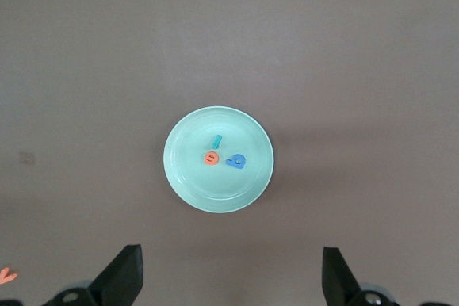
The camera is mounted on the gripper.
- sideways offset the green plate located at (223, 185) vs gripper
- 1.9 in to the left
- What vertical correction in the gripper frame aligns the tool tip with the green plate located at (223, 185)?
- 2.8 in down
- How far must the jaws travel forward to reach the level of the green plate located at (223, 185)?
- 16.3 in
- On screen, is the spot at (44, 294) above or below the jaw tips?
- below
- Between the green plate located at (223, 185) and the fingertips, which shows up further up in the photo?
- the green plate located at (223, 185)
